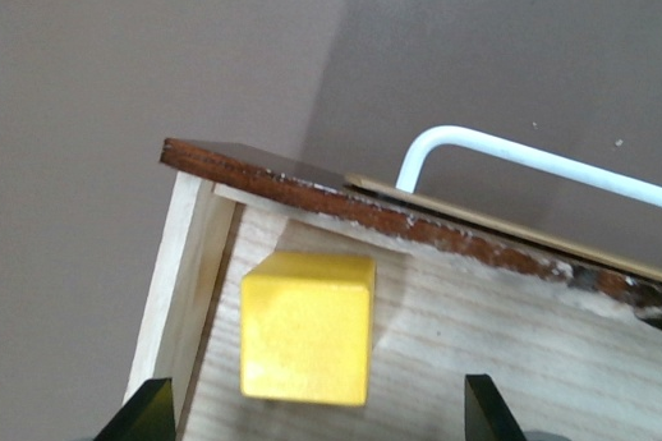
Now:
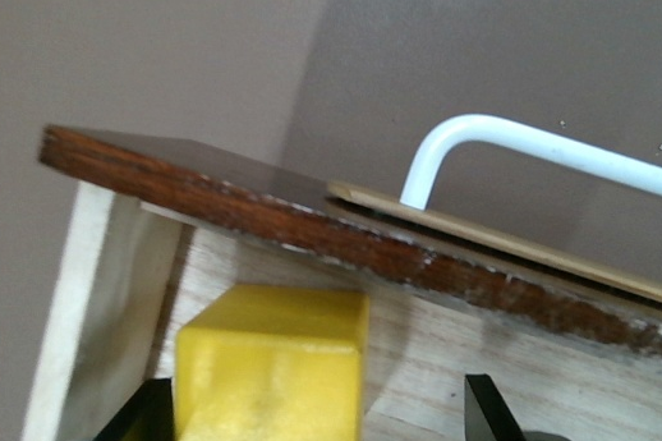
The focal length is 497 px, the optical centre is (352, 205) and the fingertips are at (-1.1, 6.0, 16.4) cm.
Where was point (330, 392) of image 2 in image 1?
[348, 317]
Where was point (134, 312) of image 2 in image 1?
[203, 271]
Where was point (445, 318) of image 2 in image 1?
[431, 275]
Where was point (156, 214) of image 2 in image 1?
[224, 197]
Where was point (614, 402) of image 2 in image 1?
[558, 337]
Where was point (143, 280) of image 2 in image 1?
[209, 248]
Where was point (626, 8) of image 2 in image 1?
[586, 29]
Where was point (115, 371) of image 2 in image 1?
[190, 313]
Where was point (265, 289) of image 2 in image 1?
[297, 254]
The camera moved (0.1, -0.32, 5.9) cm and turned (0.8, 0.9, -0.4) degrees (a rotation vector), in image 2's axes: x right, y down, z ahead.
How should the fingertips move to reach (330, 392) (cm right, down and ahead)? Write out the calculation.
Same point in image 1: (348, 317)
Lens distortion: small
Without the rotation = (348, 317) rotated by (-0.8, -0.9, 0.4) degrees = (339, 324)
Parallax in y = 324 − 392 = -68 px
Pixels from centre = 324 − 205 = 119 px
Depth = (focal length × move down − pixels from centre × move ahead) ÷ parallax = (497 × (-0.32) − 119 × 5.9) ÷ (-68) = (-159.04 − 702.1) ÷ (-68) = -861.14 ÷ (-68) = 12.7 cm
Right of the camera = (x − centre x) × depth ÷ focal length = (330 − 352) × 12.7 ÷ 497 = -0.6 cm
Down from the camera = (y − centre y) × depth ÷ focal length = (392 − 205) × 12.7 ÷ 497 = 4.8 cm
From the fingertips = (right, down, depth) − fingertips = (-0.6, 4.8, 12.7) − (-1.1, 6.0, 16.4) = (0.5, -1.2, -3.7) cm
Between the fingers? maybe
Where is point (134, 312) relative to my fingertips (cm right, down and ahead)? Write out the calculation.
Same point in image 1: (203, 271)
Lens distortion: small
Without the rotation = (203, 271) rotated by (-0.8, -0.9, 0.4) degrees = (194, 277)
Parallax in x = 194 − 134 = 60 px
Pixels from centre = 194 − 352 = -158 px
Depth = (focal length × move right − pixels from centre × move ahead) ÷ parallax = (497 × 0.1 − (-158) × 5.9) ÷ 60 = (49.7 − (-932.2)) ÷ 60 = 981.9 ÷ 60 = 16.4 cm
Right of the camera = (x − centre x) × depth ÷ focal length = (134 − 352) × 16.4 ÷ 497 = -7.2 cm
Down from the camera = (y − centre y) × depth ÷ focal length = (312 − 205) × 16.4 ÷ 497 = 3.5 cm
From the fingertips = (right, down, depth) − fingertips = (-7.2, 3.5, 16.4) − (-1.1, 6.0, 16.4) = (-6.1, -2.5, 0.0) cm
Between the fingers? no
